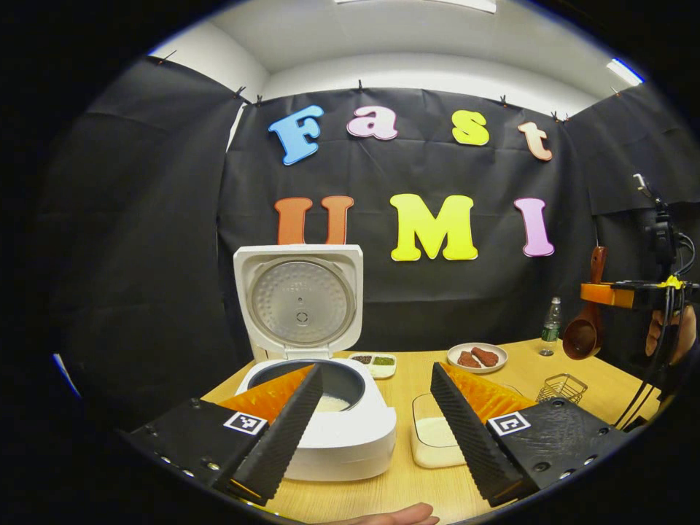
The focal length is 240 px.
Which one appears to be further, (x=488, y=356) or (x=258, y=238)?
(x=258, y=238)

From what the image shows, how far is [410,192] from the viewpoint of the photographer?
0.81 meters

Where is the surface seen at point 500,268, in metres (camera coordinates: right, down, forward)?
(0.557, 0.024, 0.736)

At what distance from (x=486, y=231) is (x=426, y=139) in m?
0.49

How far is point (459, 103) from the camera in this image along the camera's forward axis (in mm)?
740

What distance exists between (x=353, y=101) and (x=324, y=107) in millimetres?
136

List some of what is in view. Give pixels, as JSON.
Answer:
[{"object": "wire chopstick holder", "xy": [562, 386]}]

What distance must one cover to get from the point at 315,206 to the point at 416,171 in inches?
16.28

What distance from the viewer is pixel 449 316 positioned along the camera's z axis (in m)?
0.77

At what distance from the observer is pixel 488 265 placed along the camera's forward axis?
29.42 inches

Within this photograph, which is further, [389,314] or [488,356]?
[389,314]

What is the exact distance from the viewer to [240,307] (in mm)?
364

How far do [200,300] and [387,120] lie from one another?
108.6 cm

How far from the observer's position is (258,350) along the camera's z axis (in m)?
0.54

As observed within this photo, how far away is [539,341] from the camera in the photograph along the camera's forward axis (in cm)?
57.8

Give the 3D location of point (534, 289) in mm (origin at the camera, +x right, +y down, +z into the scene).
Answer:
(719, 122, 698)

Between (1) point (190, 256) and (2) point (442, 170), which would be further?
(2) point (442, 170)

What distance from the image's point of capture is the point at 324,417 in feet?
0.66
